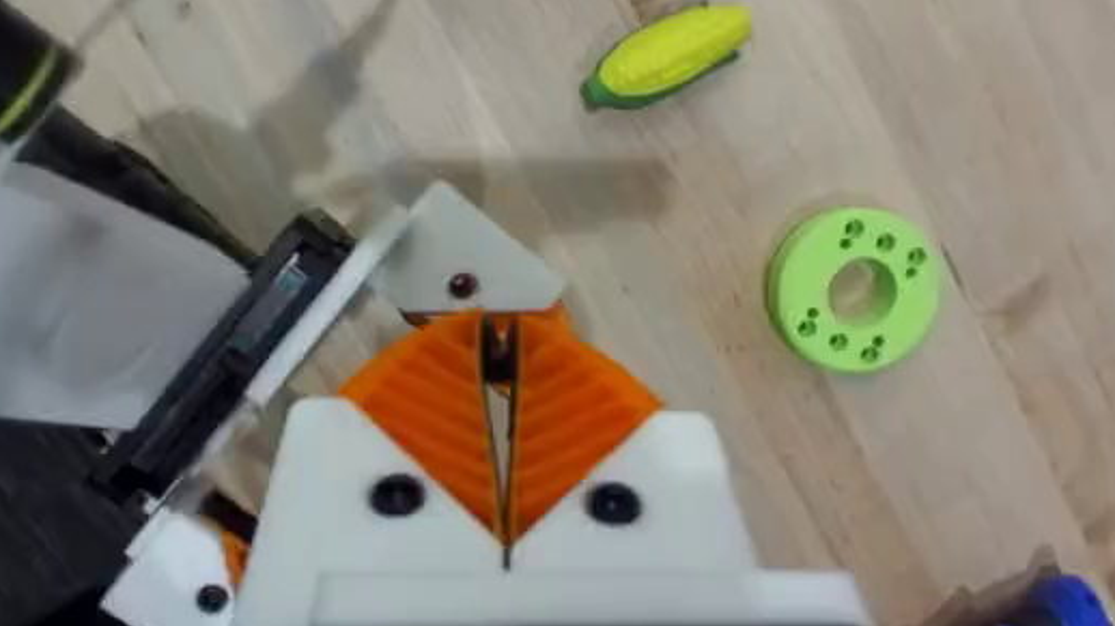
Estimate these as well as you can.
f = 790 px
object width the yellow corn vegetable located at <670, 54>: 35 millimetres
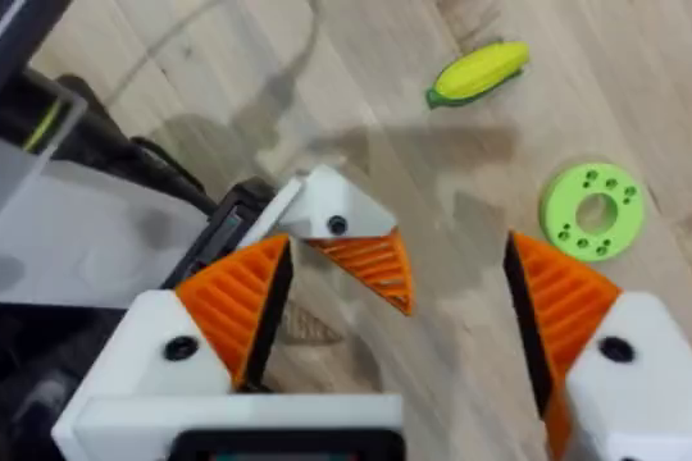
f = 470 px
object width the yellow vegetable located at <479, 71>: 34 millimetres
